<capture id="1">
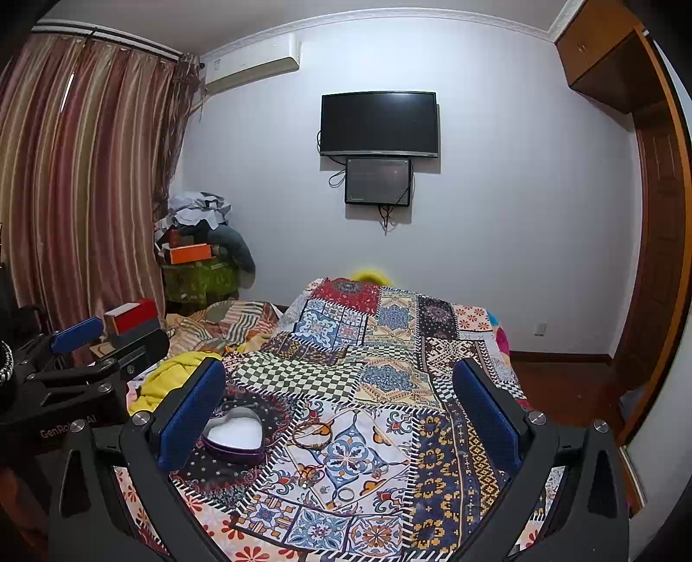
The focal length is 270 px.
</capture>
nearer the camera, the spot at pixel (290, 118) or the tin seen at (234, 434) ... The tin seen at (234, 434)
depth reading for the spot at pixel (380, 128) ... 1.42 metres
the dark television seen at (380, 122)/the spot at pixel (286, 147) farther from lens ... The spot at pixel (286, 147)
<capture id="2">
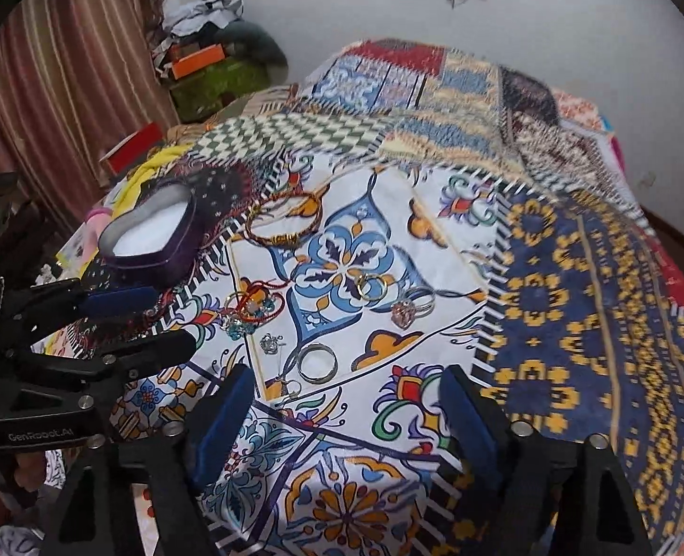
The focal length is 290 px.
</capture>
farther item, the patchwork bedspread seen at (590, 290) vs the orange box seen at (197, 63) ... The orange box
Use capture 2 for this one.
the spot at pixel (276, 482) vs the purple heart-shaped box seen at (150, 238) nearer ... The spot at pixel (276, 482)
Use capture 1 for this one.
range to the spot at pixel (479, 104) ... 1.23 metres
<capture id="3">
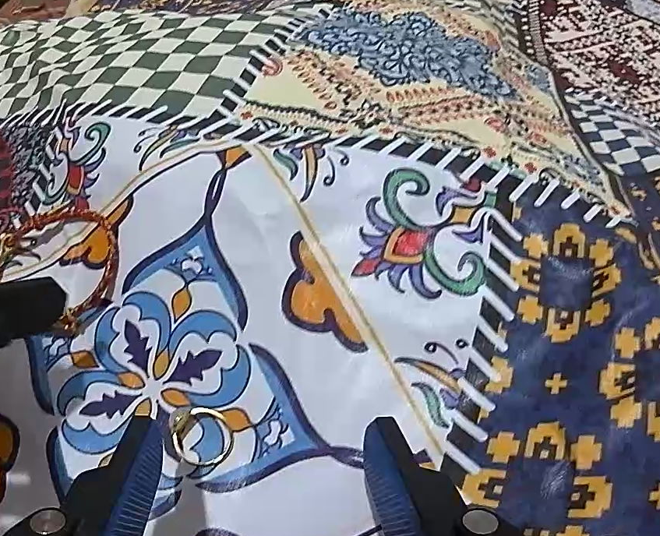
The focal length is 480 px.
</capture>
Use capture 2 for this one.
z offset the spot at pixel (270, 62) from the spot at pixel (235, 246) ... 1.15 metres
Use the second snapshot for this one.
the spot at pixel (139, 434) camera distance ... 0.12 metres
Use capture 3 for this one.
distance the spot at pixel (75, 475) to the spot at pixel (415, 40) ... 0.28 metres
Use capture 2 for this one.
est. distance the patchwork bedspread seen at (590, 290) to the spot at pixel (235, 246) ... 0.25 metres
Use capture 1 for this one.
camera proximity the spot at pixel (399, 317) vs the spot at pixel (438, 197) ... The spot at pixel (399, 317)
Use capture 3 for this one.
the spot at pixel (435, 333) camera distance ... 0.15 metres
